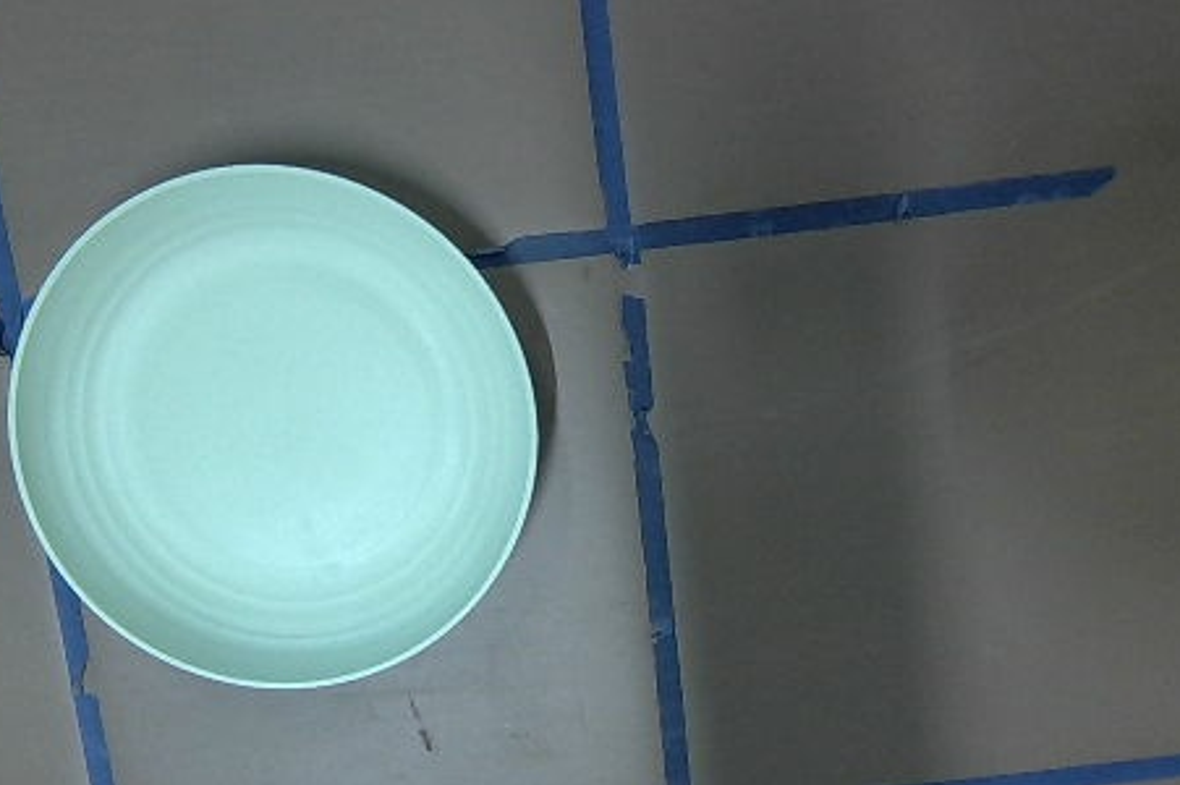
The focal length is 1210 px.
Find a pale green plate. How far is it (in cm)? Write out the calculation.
Location: (270, 414)
Edges: (9, 427), (535, 427)
Size in pixels = 535 - 9 = 526 px
Actual size ~ 19.8 cm
Depth = focal length * actual size / size in pixels = 1210 * 19.8 / 526 = 45.5 cm
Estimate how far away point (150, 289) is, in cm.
46.5
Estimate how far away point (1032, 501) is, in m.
0.478
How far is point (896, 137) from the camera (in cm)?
45.4
